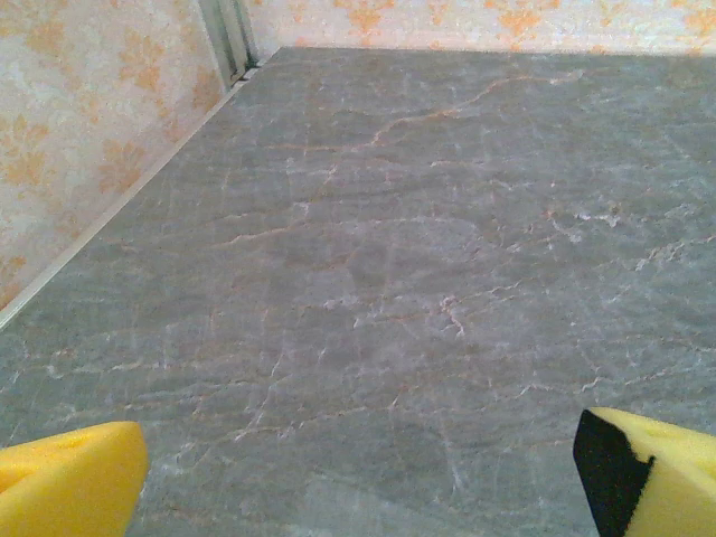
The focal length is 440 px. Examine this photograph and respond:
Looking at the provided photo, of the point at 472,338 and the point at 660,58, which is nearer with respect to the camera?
the point at 472,338

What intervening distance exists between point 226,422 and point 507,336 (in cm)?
12.8

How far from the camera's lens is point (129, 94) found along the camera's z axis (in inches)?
14.86

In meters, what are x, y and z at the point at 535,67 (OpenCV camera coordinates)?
(0.154, -0.170, 0.369)

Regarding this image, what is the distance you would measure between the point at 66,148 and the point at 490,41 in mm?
371

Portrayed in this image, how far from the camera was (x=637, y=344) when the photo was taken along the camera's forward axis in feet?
0.617

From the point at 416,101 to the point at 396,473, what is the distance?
28.3 centimetres

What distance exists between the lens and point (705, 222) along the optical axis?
0.231m

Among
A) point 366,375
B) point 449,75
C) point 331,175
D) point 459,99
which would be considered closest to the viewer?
point 366,375

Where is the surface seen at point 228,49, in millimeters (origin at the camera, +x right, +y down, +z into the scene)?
(-133, -236, 469)

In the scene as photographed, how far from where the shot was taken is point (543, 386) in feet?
0.591

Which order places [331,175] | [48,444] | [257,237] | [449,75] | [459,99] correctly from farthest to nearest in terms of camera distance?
[449,75]
[459,99]
[331,175]
[257,237]
[48,444]

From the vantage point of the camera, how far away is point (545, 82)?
0.350 meters

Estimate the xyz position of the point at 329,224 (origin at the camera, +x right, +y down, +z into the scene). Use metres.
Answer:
(-0.014, -0.027, 0.261)

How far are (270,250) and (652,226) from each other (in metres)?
0.209

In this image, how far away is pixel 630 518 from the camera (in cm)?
7.8

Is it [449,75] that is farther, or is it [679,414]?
[449,75]

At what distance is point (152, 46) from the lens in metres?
0.392

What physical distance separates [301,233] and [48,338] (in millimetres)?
143

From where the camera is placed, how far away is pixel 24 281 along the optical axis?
317 millimetres

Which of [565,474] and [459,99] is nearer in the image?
[565,474]

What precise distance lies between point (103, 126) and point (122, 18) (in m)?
0.091

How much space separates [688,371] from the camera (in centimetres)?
17.7
